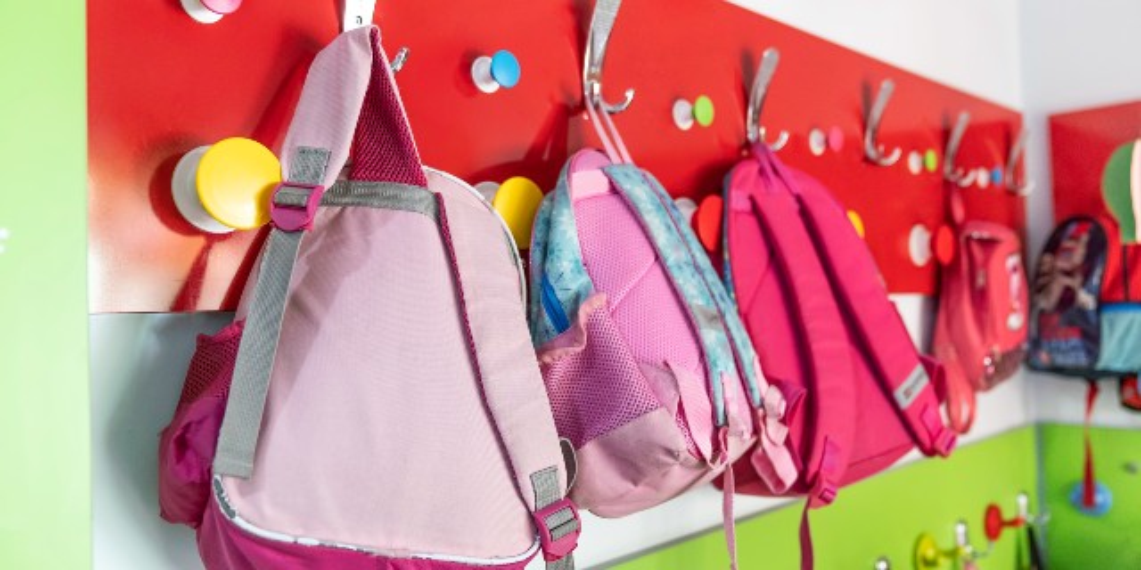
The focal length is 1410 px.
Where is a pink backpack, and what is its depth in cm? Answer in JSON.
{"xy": [981, 312], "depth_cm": 186.5}
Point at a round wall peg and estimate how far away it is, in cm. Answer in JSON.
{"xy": [225, 186], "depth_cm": 100.8}
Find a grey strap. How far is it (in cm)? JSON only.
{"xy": [264, 328], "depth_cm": 97.1}
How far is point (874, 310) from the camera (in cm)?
144.3
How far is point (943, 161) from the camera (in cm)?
189.5
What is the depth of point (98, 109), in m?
1.000
